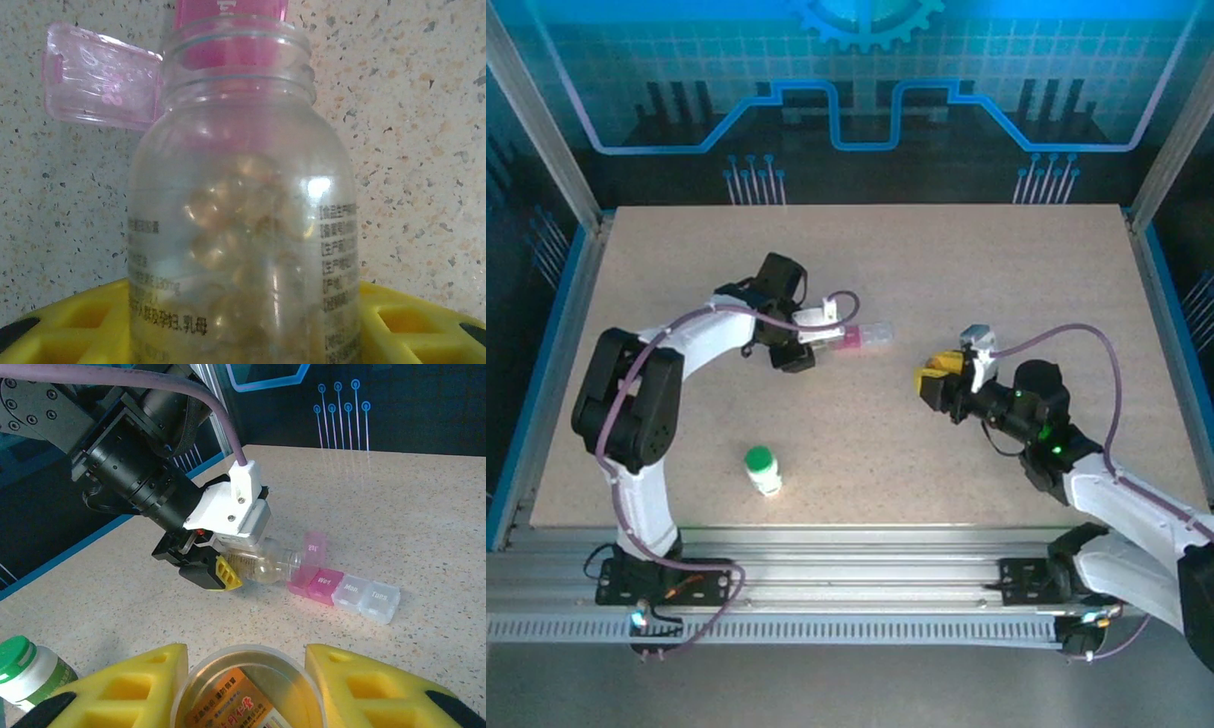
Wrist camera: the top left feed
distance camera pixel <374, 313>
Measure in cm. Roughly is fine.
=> 7 cm
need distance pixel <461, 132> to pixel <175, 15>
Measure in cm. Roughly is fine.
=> 13 cm
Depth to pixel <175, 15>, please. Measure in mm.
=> 130 mm
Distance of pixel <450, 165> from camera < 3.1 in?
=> no
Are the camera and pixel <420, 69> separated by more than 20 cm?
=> no
